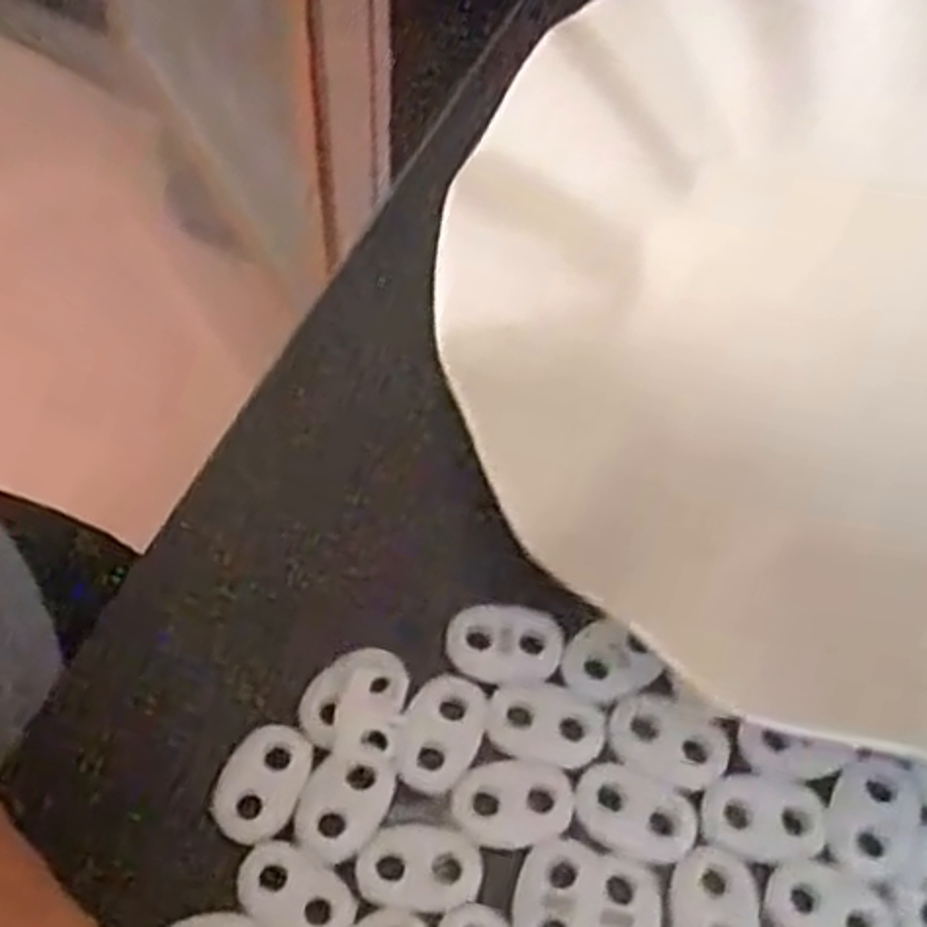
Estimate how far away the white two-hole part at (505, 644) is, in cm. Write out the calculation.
Opposite edges: (445, 644), (564, 644)
True size ≈ 2.3 cm
Size in pixels = 564 - 445 = 119 px
Focal length ≈ 1240 px
Depth = focal length × true size / size in pixels = 1240 × 2.3 / 119 = 24.0 cm
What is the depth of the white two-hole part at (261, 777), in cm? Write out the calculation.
Opposite edges: (287, 726), (235, 842)
True size ≈ 2.4 cm
Size in pixels = √((287 - 235)² + (842 - 726)²) = 127 px
Depth = focal length × true size / size in pixels = 1240 × 2.4 / 127 = 23.4 cm
